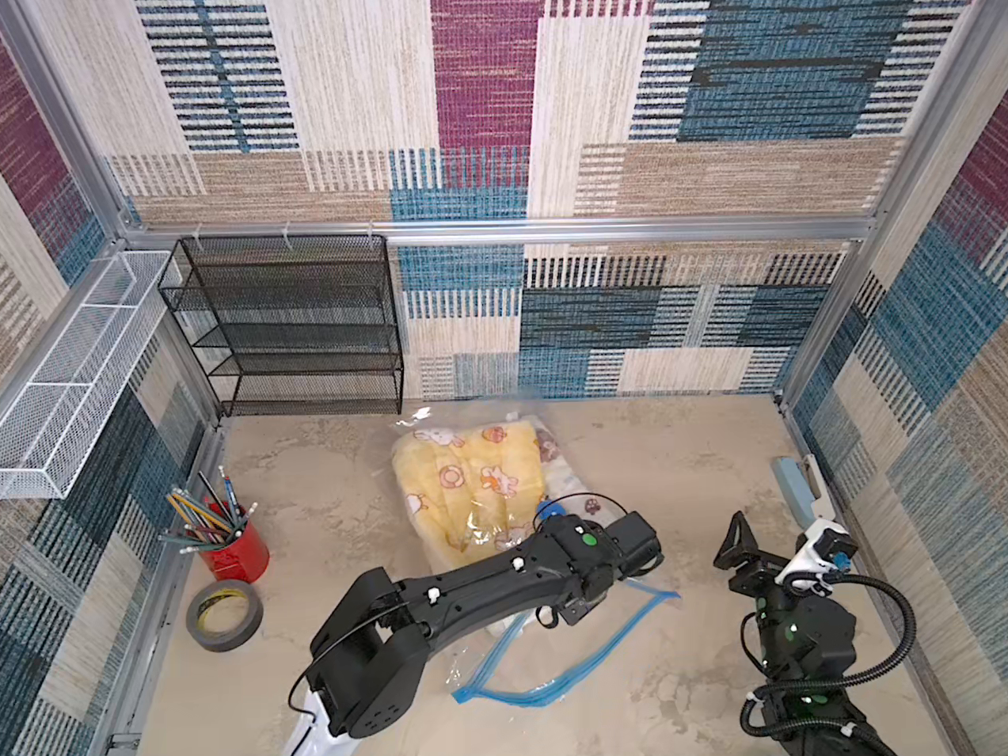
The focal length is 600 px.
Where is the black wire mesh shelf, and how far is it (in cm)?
(271, 320), 110.7 cm
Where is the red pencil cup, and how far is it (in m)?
(252, 558), 0.965 m
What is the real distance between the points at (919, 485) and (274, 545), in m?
1.027
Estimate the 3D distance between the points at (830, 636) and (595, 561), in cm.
25.1
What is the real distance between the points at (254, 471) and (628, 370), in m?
0.760
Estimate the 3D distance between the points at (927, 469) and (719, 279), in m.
0.444
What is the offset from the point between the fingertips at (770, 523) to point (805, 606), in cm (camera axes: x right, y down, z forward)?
-4.7, 6.9, -17.4
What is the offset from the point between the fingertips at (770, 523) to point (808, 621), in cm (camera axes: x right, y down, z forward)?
-4.9, 8.3, -18.4
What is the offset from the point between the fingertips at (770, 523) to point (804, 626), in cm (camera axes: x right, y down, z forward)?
-5.6, 8.7, -18.8
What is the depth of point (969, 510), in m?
0.809
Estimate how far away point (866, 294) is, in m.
1.016
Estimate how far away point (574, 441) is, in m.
1.154
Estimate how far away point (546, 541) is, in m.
0.611
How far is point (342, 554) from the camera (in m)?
1.015
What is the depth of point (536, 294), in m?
1.081
